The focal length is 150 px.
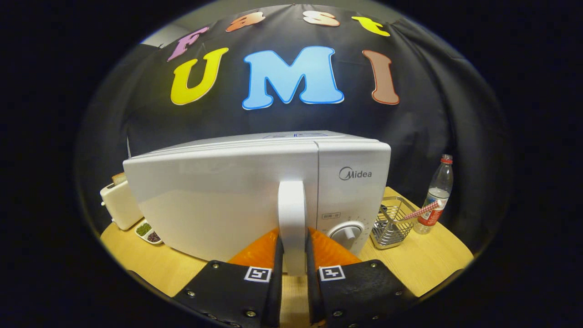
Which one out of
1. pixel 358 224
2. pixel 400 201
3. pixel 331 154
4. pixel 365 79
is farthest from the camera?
pixel 365 79

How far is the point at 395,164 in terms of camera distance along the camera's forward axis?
47.0 centimetres

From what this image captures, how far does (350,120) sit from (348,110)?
0.042 m

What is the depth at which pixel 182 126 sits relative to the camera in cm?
45.5

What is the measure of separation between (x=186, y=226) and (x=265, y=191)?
13.1 cm

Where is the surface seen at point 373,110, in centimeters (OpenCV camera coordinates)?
(27.6, -24.2, 43.5)

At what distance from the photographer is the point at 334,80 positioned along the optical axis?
0.410 m

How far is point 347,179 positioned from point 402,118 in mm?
526

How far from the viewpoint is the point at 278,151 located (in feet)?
0.363

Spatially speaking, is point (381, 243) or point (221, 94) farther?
point (221, 94)

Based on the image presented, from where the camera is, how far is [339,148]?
11.0 centimetres

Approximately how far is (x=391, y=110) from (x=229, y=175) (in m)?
0.573

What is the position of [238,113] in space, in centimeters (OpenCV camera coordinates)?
(-19.8, -22.6, 46.3)

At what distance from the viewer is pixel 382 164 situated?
116 mm

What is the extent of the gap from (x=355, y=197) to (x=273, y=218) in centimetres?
7.8

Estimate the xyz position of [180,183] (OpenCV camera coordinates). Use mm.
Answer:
(-118, 16, 119)

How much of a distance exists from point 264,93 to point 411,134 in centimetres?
56.6

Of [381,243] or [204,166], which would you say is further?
[381,243]

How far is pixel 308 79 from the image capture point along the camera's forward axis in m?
0.416

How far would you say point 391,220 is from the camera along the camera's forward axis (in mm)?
197

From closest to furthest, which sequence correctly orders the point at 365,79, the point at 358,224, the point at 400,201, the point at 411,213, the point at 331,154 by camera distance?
1. the point at 331,154
2. the point at 358,224
3. the point at 411,213
4. the point at 400,201
5. the point at 365,79

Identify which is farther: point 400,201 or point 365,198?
point 400,201

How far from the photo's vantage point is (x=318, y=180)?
0.385 feet
